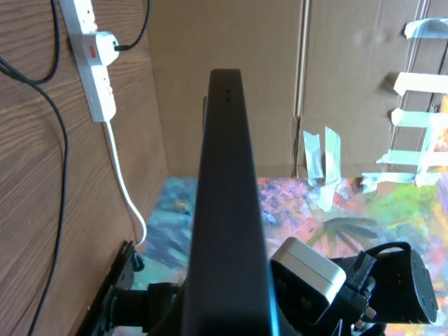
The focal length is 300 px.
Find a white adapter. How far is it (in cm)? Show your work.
Location: (93, 43)
Edges: (77, 62), (117, 51)
Span in the image = sqrt((117 - 77)^2 + (62 - 51)^2) = 41 px
True span: about 6.7 cm
Distance = focal length * true span / span in the image = 300 * 6.7 / 41 = 49.0 cm
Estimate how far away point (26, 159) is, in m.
0.386
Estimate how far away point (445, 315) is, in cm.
133.6
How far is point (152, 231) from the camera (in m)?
1.167
